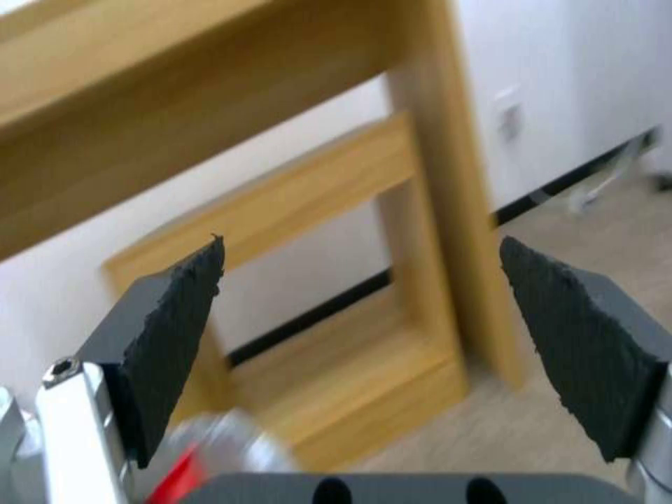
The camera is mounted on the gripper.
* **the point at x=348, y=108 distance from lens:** 117.6 centimeters
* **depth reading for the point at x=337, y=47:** 75.4 centimeters
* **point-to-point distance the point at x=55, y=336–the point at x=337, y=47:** 124.2 centimeters
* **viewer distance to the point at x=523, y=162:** 138.0 centimeters
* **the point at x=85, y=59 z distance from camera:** 48.5 centimeters
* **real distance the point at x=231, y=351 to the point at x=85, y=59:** 97.1 centimeters
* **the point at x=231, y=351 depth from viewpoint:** 131.2 centimeters
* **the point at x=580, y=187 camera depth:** 136.4 centimeters
